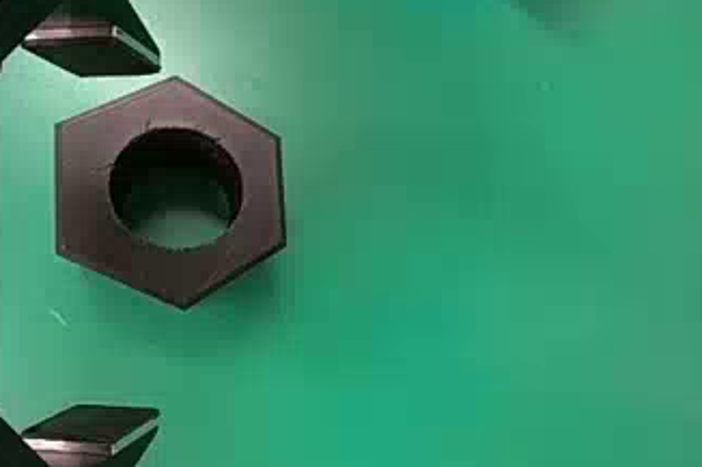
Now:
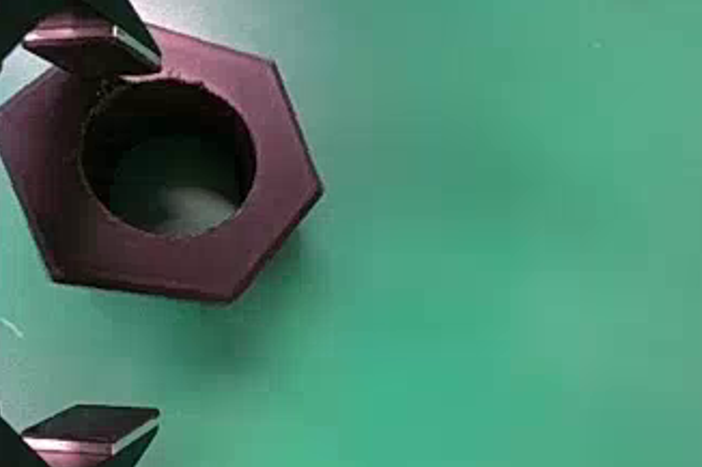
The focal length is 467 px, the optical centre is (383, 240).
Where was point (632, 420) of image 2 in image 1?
[568, 410]
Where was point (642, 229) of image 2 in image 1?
[582, 244]
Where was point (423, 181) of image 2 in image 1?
[387, 203]
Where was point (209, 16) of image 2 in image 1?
[209, 64]
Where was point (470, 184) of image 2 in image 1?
[429, 205]
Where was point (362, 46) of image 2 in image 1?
[337, 88]
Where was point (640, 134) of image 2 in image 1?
[582, 162]
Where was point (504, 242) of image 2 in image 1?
[458, 255]
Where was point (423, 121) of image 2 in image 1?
[388, 152]
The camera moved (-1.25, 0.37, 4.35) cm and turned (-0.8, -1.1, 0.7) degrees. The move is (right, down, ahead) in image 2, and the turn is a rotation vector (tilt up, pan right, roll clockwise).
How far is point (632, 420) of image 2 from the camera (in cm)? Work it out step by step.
Same point in image 1: (568, 410)
Lens distortion: small
Without the rotation = (568, 410) rotated by (0.8, 1.1, -0.7) degrees = (580, 402)
Parallax in x = 580 - 632 = -52 px
Pixels from centre = 580 - 383 = 197 px
Depth = (focal length * move right - pixels from centre * move ahead) / parallax = (467 * (-1.25) - 197 * 4.35) / (-52) = (-583.75 - 856.95) / (-52) = -1440.7 / (-52) = 27.7 cm
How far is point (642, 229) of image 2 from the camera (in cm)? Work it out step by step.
Same point in image 1: (582, 244)
Lens distortion: small
Without the rotation = (582, 244) rotated by (0.8, 1.1, -0.7) degrees = (593, 235)
Parallax in x = 593 - 642 = -49 px
Pixels from centre = 593 - 383 = 210 px
Depth = (focal length * move right - pixels from centre * move ahead) / parallax = (467 * (-1.25) - 210 * 4.35) / (-49) = (-583.75 - 913.5) / (-49) = -1497.25 / (-49) = 30.6 cm
